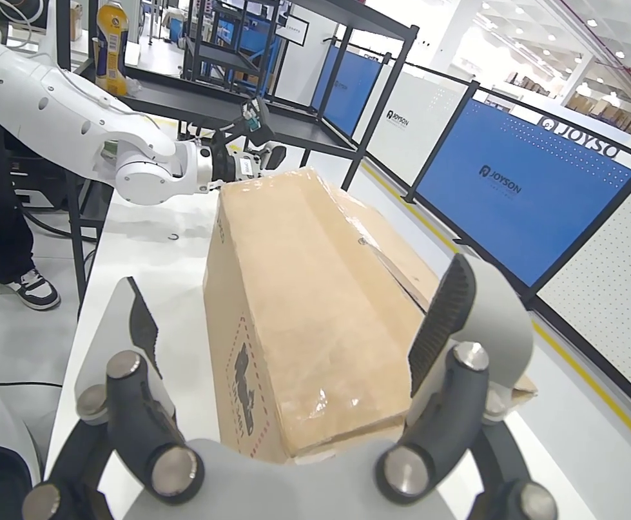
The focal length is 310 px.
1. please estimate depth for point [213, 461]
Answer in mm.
63 mm
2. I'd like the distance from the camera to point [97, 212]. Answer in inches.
30.9 in
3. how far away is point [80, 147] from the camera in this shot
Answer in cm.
37.0 cm
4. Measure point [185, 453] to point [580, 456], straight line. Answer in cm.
188.2 cm
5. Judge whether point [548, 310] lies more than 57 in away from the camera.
yes
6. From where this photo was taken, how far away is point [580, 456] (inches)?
51.8 in
